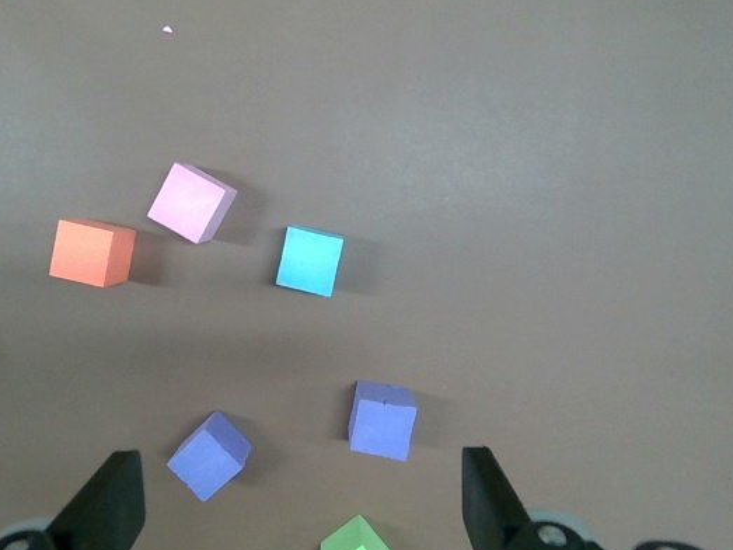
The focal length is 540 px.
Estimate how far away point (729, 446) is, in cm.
62.6
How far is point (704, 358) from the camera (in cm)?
61.7
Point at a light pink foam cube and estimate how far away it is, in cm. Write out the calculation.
Location: (191, 205)
Edge pixels: (175, 232), (207, 175)
Apparent size = √((207 − 175)² + (232 − 175)²) = 65 px
Real size ≈ 6.8 cm
Depth = focal length × real size ÷ apparent size = 540 × 6.8 ÷ 65 = 56.5 cm
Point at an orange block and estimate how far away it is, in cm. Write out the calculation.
Location: (91, 249)
Edge pixels: (55, 245), (130, 260)
Apparent size = √((130 − 55)² + (260 − 245)²) = 76 px
Real size ≈ 7.7 cm
Depth = focal length × real size ÷ apparent size = 540 × 7.7 ÷ 76 = 54.7 cm
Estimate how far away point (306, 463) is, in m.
0.642
